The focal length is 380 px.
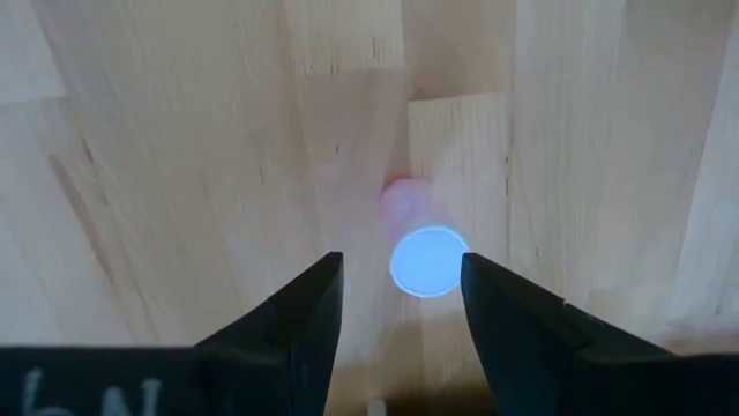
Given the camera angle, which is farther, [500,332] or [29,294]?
[29,294]

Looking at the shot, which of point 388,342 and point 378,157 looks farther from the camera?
point 388,342

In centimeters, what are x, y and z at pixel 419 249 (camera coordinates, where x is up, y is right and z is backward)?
(-1.4, 1.6, -11.8)

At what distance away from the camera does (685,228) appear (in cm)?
19.2

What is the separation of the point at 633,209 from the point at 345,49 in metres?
0.16

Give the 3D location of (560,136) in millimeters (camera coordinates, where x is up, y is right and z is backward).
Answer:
(32, 90, -172)

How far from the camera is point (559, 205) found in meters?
0.18

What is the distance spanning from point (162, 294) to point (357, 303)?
100mm

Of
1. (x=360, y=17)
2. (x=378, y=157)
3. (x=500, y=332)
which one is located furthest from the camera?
(x=378, y=157)

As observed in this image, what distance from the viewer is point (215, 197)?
0.17 meters

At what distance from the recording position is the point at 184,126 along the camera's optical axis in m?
0.16

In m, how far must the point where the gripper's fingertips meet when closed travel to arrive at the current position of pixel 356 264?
0.08

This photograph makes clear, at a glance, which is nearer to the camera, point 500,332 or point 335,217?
point 500,332

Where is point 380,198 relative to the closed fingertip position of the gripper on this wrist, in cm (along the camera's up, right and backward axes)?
(2.2, -0.4, -6.9)

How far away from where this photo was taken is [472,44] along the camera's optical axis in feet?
0.51

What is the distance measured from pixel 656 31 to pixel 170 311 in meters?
0.26

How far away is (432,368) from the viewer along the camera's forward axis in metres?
0.21

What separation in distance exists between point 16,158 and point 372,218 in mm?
161

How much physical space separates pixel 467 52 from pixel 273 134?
0.09 metres

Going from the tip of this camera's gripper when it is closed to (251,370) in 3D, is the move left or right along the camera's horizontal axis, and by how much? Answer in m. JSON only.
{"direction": "left", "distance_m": 0.024}

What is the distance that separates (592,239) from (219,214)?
18.8 cm

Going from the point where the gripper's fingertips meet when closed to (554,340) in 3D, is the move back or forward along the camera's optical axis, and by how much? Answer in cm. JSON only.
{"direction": "back", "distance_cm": 4.8}

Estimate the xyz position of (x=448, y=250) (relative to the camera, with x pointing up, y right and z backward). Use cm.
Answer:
(-1.4, 2.6, -11.9)

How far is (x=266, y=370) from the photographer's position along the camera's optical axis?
4.7cm

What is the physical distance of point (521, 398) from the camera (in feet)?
0.24

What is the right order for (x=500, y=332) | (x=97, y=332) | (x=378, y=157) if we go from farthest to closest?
1. (x=97, y=332)
2. (x=378, y=157)
3. (x=500, y=332)

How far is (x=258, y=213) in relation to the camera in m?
0.18
